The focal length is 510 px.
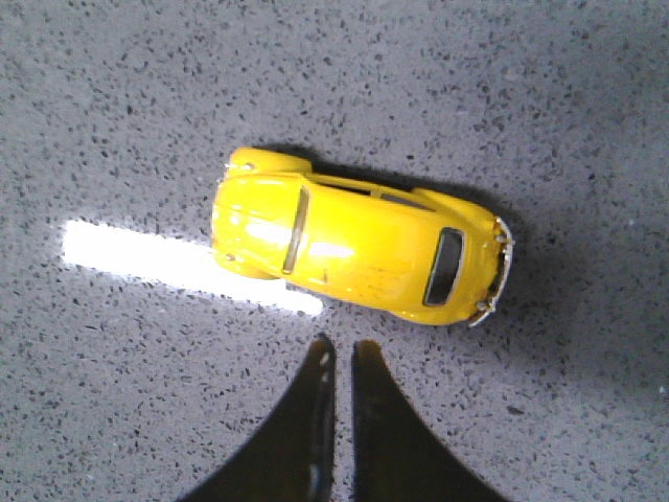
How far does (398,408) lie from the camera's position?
0.085 m

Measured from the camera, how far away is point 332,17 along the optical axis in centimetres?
19.3

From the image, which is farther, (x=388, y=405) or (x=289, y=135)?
(x=289, y=135)

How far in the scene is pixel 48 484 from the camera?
222 mm

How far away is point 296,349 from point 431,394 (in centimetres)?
5.5

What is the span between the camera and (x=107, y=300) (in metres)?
0.213

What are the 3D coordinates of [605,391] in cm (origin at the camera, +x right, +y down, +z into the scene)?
(9.9, 5.6, 19.1)

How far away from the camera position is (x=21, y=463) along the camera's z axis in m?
0.223

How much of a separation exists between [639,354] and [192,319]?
0.559 ft

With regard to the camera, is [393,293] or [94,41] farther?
[94,41]

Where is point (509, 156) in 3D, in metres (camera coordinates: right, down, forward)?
(0.063, -0.031, 0.190)

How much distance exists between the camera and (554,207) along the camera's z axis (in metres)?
0.189

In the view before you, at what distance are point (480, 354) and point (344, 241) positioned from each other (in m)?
0.075

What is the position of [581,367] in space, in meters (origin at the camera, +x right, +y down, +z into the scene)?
(0.090, 0.047, 0.191)

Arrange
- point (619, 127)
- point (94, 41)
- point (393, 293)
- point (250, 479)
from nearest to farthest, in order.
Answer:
point (250, 479), point (393, 293), point (619, 127), point (94, 41)

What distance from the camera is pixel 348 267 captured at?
0.162 meters

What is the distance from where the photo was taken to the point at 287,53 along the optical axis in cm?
19.6

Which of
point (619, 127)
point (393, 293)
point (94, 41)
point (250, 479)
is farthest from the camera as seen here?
point (94, 41)

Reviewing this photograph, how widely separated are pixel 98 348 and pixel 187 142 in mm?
94

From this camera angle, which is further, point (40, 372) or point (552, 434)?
point (40, 372)

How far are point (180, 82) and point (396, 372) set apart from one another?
0.142 meters

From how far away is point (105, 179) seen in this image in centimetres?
20.9
